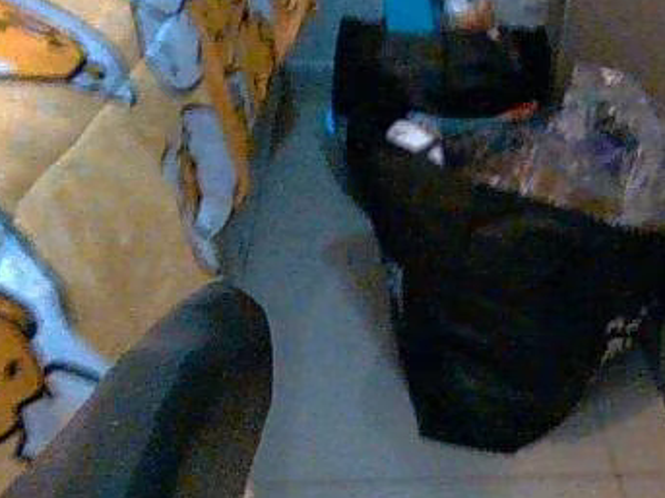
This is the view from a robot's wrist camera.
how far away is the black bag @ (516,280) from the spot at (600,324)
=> 11.4 cm.
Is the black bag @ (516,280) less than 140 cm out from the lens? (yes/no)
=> Yes.
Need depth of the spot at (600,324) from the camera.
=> 87.9 cm.
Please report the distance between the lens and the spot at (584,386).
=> 92.1 cm.
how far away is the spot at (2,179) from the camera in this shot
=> 47.3 cm.
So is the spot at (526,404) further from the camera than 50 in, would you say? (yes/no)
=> No.
